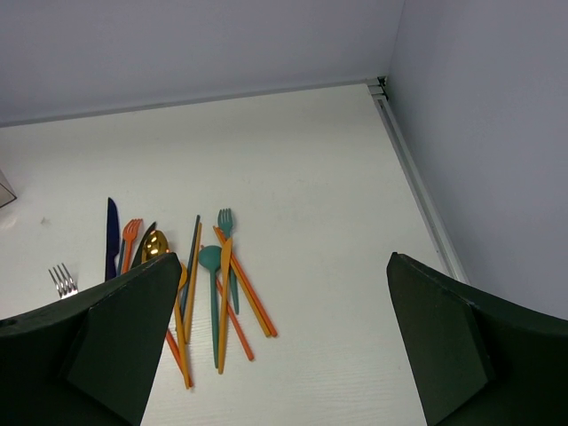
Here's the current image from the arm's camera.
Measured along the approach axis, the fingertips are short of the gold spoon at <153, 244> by 21.4 centimeters.
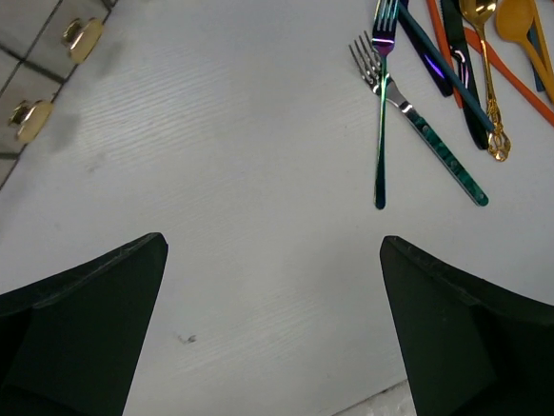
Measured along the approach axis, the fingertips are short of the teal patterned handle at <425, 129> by 20.2 centimeters.
